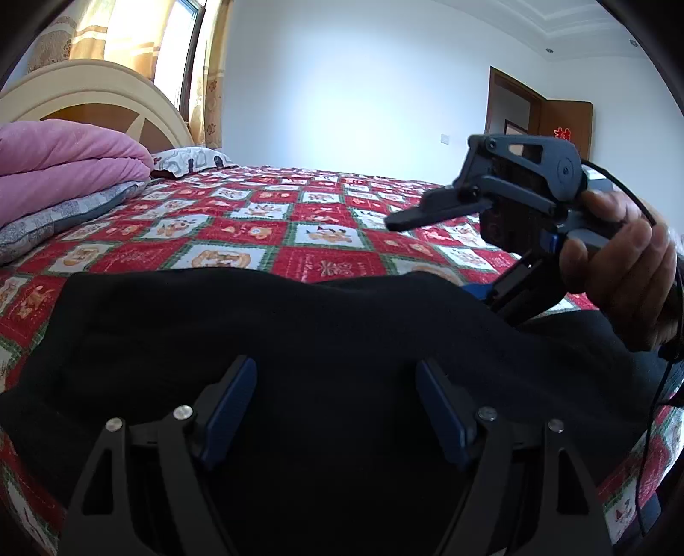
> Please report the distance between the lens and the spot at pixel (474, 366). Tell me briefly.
Depth: 4.8 in.
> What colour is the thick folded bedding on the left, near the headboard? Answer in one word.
Pink
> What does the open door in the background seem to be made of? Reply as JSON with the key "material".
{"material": "wood"}
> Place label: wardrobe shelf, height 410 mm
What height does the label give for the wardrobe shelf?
410 mm
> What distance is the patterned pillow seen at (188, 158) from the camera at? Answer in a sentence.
Its depth is about 31.8 in.
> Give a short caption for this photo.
Hand-held gripper over dark clothing on a bed
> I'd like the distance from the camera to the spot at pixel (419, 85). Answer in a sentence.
Its depth is about 67.7 in.
